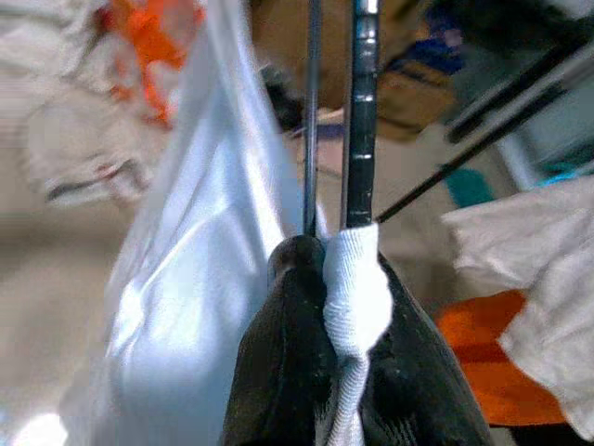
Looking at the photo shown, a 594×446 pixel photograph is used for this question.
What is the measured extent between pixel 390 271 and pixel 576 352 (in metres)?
0.78

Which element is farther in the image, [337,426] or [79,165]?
[79,165]

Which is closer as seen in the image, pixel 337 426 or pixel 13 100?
pixel 337 426

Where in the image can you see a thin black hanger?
[361,111]

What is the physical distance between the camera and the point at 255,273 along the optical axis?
0.11 m

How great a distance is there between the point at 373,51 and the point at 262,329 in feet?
0.18

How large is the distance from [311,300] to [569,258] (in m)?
0.85

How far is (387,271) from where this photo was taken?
0.07 meters

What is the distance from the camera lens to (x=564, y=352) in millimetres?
665

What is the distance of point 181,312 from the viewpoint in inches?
5.10

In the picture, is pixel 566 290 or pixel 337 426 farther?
pixel 566 290

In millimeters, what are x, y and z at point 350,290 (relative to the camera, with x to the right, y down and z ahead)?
(9, 12, 62)

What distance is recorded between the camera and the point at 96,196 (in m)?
0.92

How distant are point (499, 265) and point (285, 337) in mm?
895

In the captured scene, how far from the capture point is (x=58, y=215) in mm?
877

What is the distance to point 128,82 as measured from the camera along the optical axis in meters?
0.99

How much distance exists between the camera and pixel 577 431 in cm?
61.8

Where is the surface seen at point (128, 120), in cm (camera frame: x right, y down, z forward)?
(-46.0, -27.1, 101.7)
